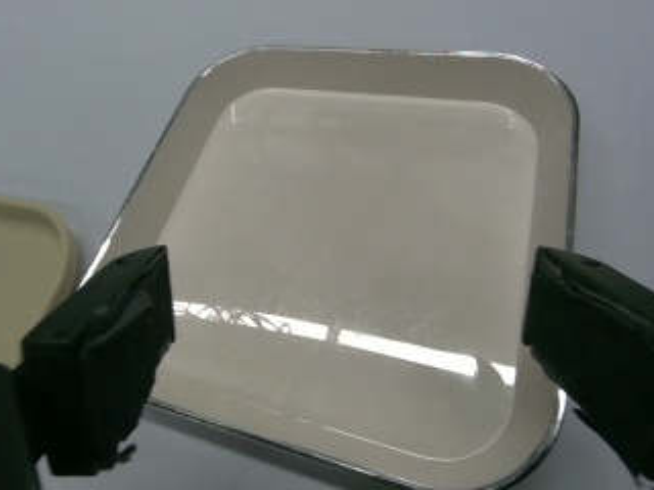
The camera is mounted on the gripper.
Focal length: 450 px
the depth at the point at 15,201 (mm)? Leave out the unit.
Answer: 188
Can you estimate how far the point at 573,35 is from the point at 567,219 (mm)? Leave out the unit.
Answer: 105
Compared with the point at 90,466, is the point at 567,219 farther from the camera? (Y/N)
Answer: Y
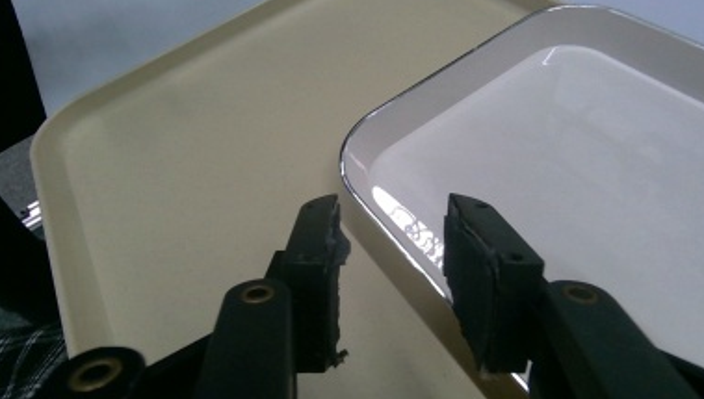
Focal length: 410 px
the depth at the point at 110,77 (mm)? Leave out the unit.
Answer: 268
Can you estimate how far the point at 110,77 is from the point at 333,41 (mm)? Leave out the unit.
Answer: 151
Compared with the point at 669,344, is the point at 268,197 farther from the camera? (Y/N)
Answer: Y
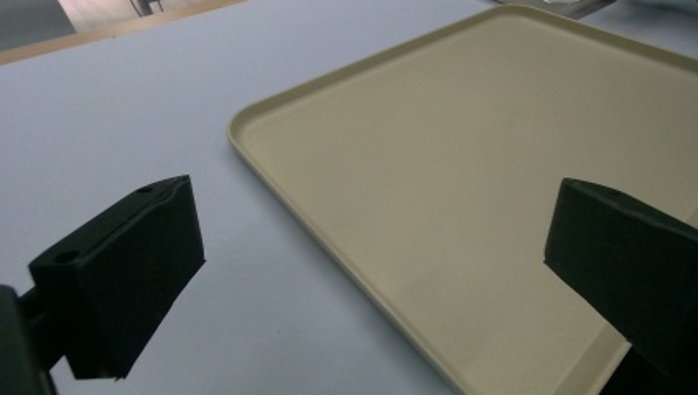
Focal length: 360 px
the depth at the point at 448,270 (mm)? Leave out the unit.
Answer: 192
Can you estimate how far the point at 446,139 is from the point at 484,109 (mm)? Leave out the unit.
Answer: 53
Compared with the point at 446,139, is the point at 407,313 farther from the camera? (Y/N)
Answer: N
